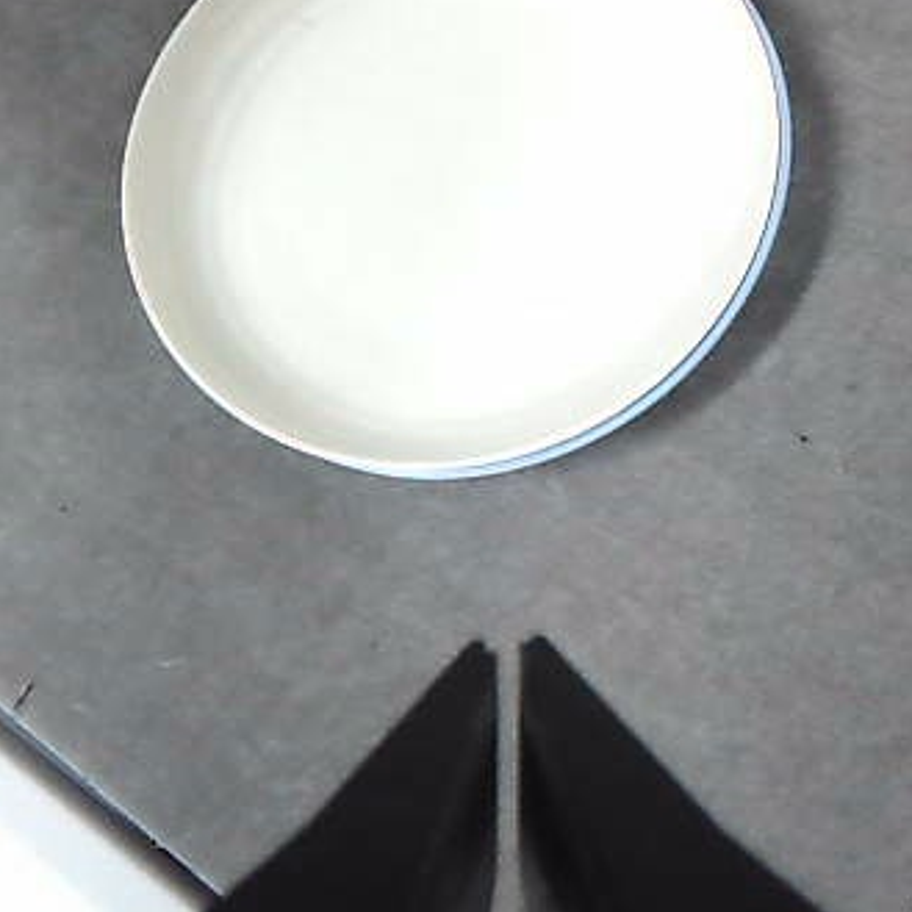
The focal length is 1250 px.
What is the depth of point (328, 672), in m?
0.372
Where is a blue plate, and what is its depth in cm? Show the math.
Pixel: (769, 139)
Endpoints: (123, 174), (788, 174)
Size in the image = 788 − 123 = 665 px
Actual size ≈ 21.2 cm
Distance = focal length × actual size ÷ size in the image = 1250 × 21.2 ÷ 665 = 39.8 cm
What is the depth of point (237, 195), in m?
0.419
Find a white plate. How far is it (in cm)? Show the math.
Pixel: (450, 162)
Endpoints: (123, 173), (788, 173)
Size in the image = 788 − 123 = 665 px
Actual size ≈ 21.2 cm
Distance = focal length × actual size ÷ size in the image = 1250 × 21.2 ÷ 665 = 39.8 cm
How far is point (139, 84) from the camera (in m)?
0.461
